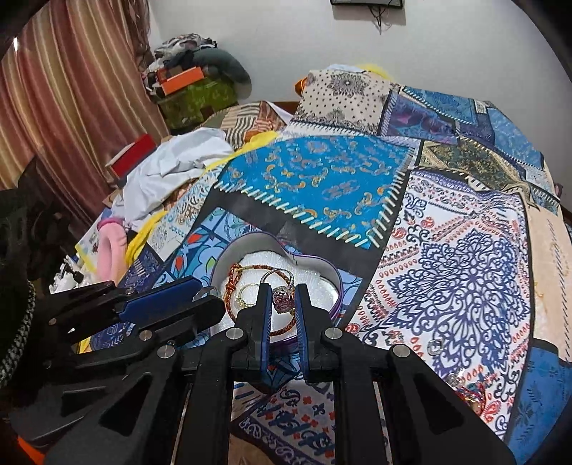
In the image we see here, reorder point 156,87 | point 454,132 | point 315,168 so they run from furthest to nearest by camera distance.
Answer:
point 156,87
point 454,132
point 315,168

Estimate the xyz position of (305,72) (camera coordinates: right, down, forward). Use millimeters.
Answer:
(178, -1105, 1176)

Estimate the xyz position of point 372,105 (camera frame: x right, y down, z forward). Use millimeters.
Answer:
(228, -320, 436)

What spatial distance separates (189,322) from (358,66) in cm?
150.4

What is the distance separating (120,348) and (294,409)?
0.09m

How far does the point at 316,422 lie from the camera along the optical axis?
8.4 cm

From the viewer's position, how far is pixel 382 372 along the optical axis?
0.211 ft

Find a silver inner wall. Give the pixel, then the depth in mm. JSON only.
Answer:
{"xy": [324, 274], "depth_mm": 162}

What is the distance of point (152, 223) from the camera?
0.52 metres

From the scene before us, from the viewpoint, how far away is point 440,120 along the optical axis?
16.22 inches

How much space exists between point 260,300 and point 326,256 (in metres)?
0.11

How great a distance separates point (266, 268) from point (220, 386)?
12.3cm

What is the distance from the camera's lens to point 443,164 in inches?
10.63

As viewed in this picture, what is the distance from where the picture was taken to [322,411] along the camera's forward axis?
0.09m

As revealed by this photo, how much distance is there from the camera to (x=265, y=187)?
9.96 inches

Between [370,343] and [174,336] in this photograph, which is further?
[370,343]

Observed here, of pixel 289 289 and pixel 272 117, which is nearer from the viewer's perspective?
pixel 289 289

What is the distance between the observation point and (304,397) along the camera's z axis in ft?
0.32
